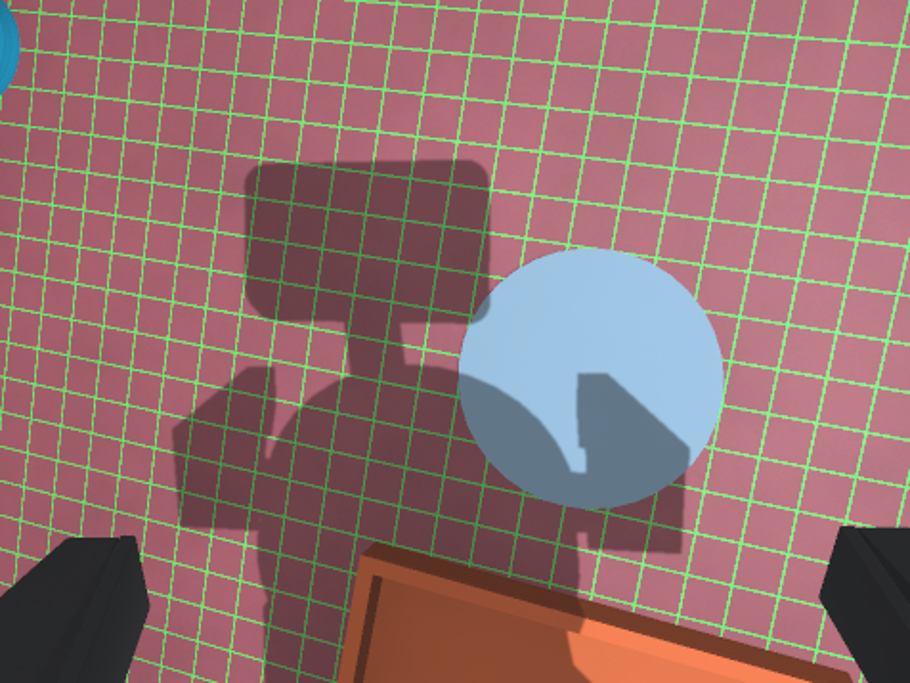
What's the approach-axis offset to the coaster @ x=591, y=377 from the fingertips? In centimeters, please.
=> 17.2 cm
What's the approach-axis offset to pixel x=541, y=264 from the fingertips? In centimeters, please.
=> 19.3 cm
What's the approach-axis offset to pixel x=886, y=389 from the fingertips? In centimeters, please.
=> 15.1 cm
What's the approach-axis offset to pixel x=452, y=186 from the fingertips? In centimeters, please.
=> 21.7 cm
